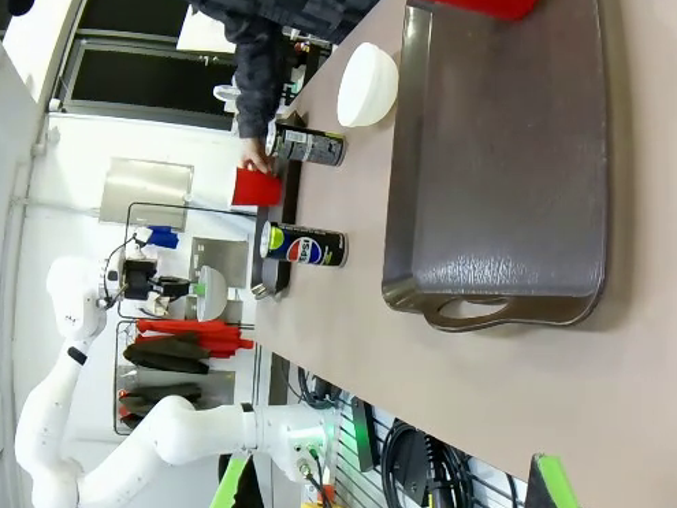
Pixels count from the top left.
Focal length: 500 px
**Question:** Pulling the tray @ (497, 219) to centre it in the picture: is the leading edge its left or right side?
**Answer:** Left.

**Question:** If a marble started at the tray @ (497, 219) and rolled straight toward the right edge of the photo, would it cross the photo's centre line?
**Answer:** No.

